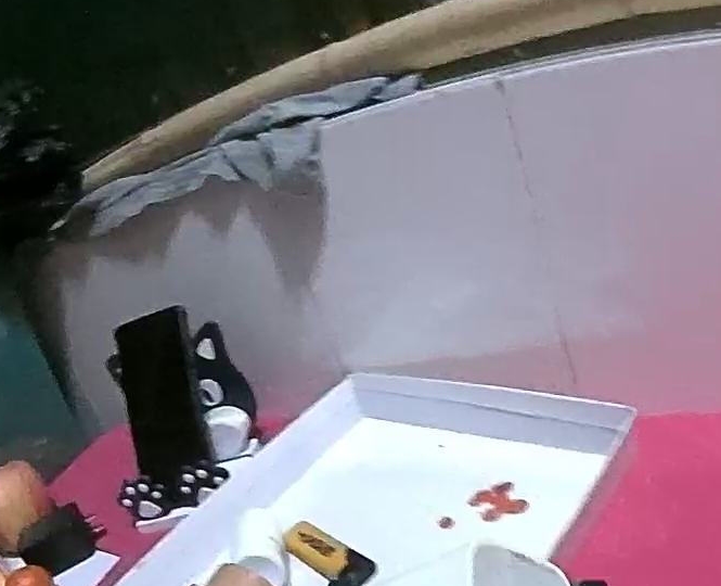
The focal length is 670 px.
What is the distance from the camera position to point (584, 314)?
0.427 meters

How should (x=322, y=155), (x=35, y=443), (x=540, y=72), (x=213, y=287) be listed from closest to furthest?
1. (x=540, y=72)
2. (x=322, y=155)
3. (x=213, y=287)
4. (x=35, y=443)

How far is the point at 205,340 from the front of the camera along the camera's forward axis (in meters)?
0.548

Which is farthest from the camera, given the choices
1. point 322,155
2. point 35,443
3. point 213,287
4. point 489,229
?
point 35,443

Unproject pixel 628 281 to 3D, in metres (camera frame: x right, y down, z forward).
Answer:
(0.169, -0.011, 0.403)

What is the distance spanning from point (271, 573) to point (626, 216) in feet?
1.021

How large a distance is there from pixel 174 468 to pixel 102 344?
0.254 metres

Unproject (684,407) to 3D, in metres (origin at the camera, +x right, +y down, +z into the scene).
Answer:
(0.221, 0.074, 0.414)

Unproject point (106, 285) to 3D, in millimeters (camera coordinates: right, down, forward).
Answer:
(-263, -16, 659)

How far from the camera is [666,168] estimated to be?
363mm

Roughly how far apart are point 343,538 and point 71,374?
1.617ft

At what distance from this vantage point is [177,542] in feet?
1.406

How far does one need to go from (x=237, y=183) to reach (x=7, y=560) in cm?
40.0

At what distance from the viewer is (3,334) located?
656 mm

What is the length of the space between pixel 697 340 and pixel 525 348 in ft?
0.402

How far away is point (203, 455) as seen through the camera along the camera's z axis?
51.3 cm

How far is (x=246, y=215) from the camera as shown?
534 millimetres

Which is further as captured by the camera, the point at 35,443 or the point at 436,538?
the point at 35,443

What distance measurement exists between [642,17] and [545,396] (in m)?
0.257

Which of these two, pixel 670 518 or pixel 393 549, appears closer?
pixel 670 518

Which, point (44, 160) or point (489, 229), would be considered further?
point (44, 160)

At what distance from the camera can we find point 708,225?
36.2 centimetres

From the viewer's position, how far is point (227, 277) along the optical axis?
573 millimetres
